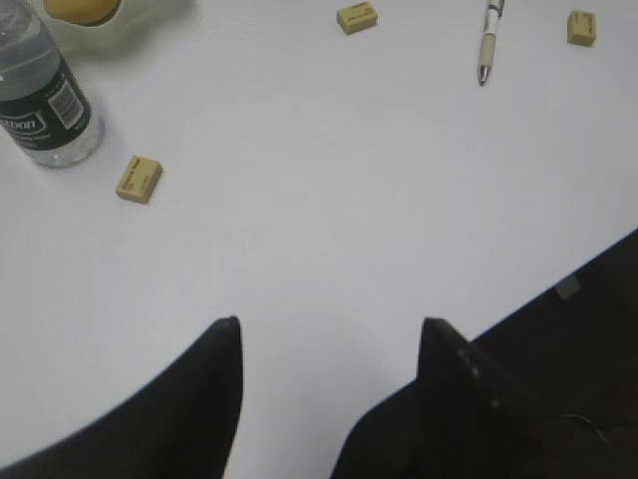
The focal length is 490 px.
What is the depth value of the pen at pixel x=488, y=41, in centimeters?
44.6 cm.
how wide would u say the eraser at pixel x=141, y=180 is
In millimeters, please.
24 mm.
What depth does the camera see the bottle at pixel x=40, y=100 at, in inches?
12.5 in.
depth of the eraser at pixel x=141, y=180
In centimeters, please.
36.0 cm.
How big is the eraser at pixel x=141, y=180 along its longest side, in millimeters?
34 mm.
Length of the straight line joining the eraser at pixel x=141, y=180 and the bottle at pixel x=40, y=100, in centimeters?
8.0 cm.
